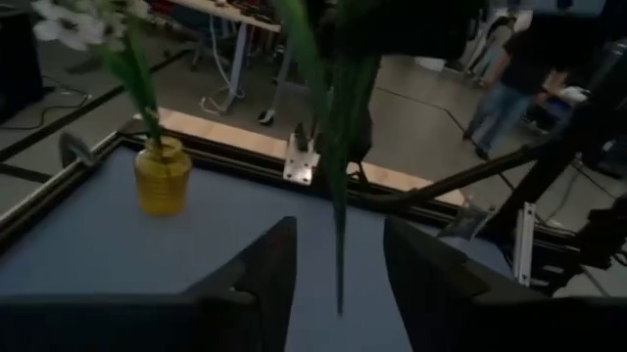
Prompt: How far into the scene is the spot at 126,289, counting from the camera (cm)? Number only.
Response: 34.5

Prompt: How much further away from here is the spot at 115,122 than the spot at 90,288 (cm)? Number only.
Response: 173.2

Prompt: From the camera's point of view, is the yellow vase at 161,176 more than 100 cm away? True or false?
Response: false

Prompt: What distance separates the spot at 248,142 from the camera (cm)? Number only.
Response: 66.6

